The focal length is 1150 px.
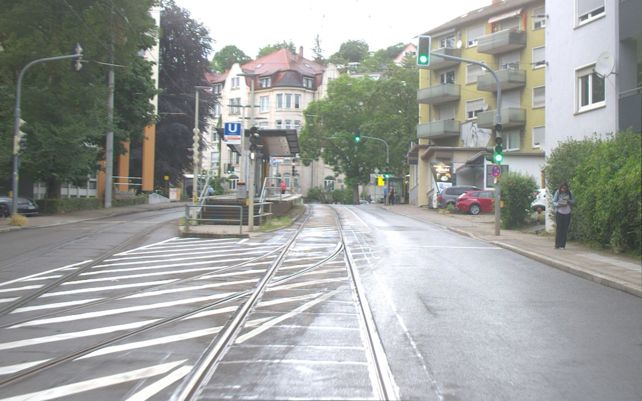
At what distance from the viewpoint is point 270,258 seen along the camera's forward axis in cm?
2396

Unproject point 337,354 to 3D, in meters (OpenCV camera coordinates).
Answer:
(0.17, 1.41, 10.24)

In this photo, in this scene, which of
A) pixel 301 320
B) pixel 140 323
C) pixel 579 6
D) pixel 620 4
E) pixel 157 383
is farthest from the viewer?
pixel 579 6

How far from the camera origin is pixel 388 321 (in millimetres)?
13152

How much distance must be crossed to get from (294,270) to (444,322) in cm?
786

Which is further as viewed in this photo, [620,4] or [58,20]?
[58,20]

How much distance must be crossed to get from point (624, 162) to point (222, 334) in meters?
17.1

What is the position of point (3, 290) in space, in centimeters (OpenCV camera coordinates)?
(-436, 129, 1582)

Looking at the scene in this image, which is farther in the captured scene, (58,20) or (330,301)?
(58,20)

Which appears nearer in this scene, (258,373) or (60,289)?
(258,373)

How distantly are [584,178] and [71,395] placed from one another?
24.5 m

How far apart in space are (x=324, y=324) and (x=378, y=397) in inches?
165

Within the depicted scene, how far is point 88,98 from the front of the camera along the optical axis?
52.8 metres

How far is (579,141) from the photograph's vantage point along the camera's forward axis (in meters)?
36.7

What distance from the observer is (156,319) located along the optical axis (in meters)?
12.9

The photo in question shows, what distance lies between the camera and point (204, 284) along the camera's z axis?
17.6m

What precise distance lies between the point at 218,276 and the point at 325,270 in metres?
2.63

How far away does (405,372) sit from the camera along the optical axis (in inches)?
375

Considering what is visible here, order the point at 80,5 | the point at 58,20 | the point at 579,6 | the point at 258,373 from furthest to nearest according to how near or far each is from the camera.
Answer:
the point at 58,20 > the point at 80,5 > the point at 579,6 > the point at 258,373

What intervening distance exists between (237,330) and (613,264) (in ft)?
41.8

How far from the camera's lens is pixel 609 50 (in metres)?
34.9

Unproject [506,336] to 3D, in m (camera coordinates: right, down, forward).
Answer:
(2.01, 1.49, 12.24)

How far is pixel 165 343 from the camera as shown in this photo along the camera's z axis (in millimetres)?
10981
